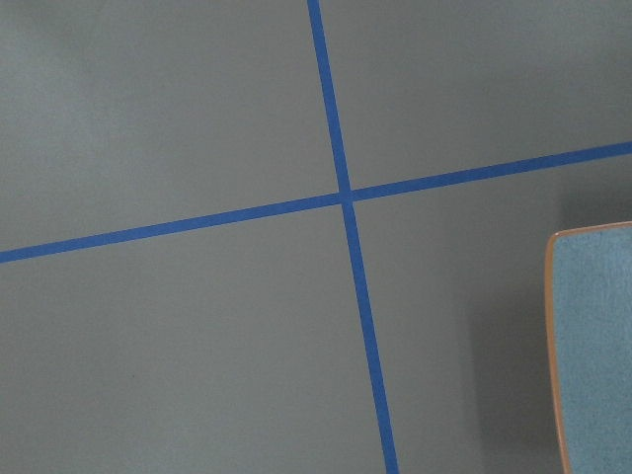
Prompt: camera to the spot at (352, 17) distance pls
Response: 0.408 metres

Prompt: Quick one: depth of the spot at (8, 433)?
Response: 0.410 metres

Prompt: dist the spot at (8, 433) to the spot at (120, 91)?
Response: 0.326 metres

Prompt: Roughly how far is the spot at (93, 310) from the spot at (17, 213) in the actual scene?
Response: 0.117 metres

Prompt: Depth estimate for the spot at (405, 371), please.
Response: 0.383 metres

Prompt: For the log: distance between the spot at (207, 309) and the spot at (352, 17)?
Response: 0.289 metres

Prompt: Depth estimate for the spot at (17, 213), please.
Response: 0.423 metres

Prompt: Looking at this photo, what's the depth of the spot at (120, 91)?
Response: 0.422 metres

